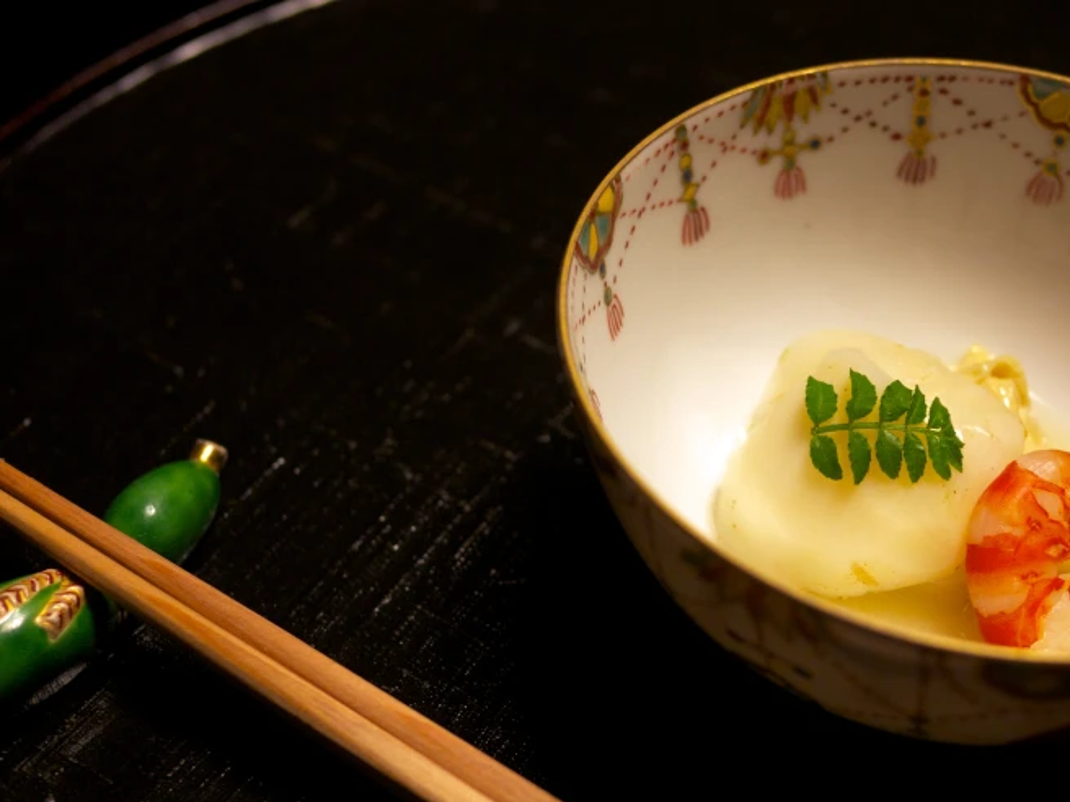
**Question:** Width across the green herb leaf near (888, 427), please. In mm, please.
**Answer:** 17

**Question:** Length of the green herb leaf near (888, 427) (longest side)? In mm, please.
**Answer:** 26

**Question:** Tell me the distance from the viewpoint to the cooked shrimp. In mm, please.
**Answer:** 254

